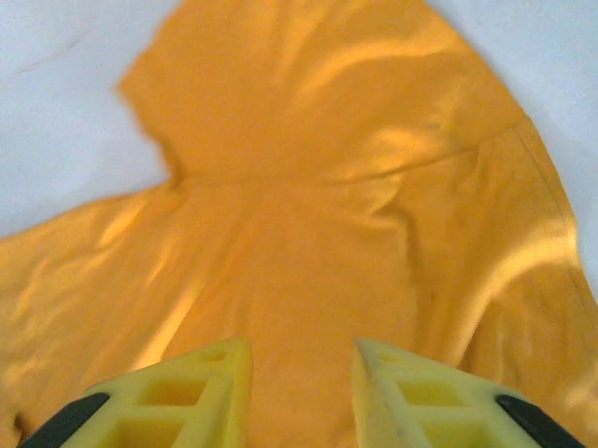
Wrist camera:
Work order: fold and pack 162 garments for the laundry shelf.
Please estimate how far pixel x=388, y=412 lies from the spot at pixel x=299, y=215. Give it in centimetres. 16.1
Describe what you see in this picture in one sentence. A slightly wrinkled yellow-orange piece of fabric, which looks like a garment, lies on a pale surface, with two yellow gripper fingers at the bottom of the view.
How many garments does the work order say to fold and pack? 162 garments
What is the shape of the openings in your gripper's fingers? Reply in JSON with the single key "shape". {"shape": "four-sided"}
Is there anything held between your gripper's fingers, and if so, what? Nothing, the fingers are open.
